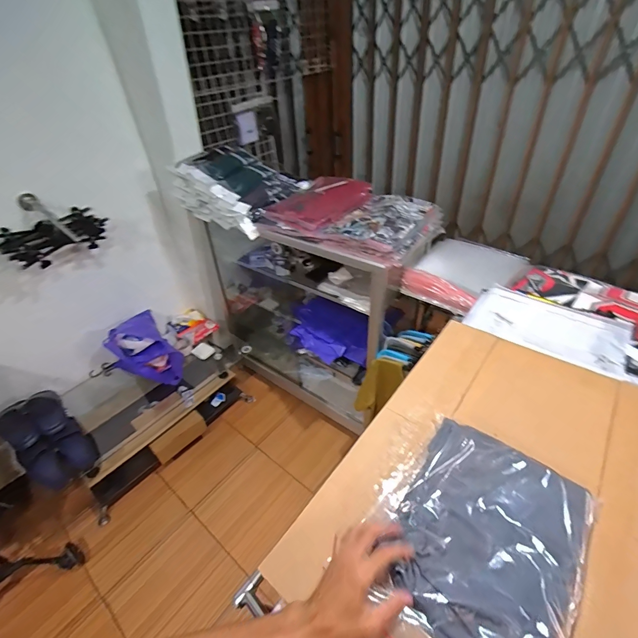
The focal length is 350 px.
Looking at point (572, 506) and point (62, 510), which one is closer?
point (572, 506)

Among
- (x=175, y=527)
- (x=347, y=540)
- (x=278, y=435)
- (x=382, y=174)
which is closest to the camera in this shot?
(x=347, y=540)

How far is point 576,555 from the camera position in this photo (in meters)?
0.496

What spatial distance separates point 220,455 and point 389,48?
7.865 ft

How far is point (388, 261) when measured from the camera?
109.9 centimetres

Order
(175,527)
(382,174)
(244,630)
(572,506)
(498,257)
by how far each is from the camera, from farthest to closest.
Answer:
(382,174) → (175,527) → (498,257) → (572,506) → (244,630)

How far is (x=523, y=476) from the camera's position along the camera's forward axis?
22.99 inches

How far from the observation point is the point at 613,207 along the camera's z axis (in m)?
1.675

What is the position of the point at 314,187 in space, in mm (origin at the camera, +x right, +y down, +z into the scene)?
(-20, -554, 1464)

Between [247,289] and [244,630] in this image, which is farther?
[247,289]

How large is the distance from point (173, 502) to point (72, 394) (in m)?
0.715

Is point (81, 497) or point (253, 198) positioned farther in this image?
point (81, 497)

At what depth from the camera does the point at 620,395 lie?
72.3cm

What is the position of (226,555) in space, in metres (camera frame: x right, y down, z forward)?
(-0.377, 0.966, 1.415)

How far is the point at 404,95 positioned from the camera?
204.6 cm

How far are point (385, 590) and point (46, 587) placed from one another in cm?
154.0

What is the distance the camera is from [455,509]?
550mm

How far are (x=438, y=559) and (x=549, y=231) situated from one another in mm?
1915

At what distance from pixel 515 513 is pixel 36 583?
1730 millimetres

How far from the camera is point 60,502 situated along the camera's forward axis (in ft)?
4.977

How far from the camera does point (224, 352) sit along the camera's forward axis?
7.505 feet

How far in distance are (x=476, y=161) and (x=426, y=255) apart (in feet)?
3.210

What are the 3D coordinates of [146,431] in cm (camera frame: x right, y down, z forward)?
(-77.7, 50.7, 155.8)
